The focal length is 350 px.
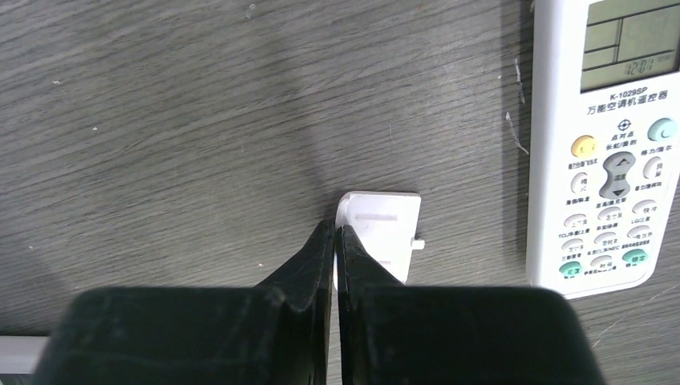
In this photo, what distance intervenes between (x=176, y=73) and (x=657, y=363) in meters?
0.296

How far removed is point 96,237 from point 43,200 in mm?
24

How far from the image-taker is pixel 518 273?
6.64 inches

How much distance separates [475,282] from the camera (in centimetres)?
17.0

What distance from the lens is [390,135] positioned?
0.134 meters

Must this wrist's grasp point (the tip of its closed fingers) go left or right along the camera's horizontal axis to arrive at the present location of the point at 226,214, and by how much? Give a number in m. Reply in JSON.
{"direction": "left", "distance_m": 0.046}

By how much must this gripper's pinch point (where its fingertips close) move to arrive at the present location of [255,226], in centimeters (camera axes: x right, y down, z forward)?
(-3.4, -0.3, 0.1)

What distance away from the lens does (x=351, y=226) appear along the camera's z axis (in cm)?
14.0

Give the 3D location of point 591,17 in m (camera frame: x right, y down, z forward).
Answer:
(0.072, -0.051, 0.099)

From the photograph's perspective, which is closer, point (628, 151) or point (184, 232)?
point (628, 151)

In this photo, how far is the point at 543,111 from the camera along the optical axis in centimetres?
11.5

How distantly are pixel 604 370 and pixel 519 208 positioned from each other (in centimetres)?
13.7

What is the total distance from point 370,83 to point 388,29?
1.9cm

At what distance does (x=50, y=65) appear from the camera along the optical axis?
11.8 cm

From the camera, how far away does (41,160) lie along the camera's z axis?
0.435 feet

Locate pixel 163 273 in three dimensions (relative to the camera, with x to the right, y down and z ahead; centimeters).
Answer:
(-8.2, 3.7, 15.9)

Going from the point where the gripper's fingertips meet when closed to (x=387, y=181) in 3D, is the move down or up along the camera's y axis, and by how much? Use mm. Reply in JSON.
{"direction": "up", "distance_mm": 22}

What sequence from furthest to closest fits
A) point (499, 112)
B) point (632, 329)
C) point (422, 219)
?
point (632, 329) → point (422, 219) → point (499, 112)

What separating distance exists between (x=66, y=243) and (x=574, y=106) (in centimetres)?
20.5

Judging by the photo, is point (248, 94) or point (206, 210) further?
point (206, 210)

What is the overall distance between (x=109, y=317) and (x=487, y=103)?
5.20 inches

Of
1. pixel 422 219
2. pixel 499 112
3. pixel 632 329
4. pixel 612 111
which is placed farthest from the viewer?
pixel 632 329

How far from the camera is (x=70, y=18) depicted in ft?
0.366

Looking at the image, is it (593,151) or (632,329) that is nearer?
(593,151)

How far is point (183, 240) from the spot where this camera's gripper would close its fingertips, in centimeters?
6.7

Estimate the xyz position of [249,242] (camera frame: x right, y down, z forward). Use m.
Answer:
(-0.041, 0.022, 0.154)

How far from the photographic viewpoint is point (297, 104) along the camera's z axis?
0.417ft
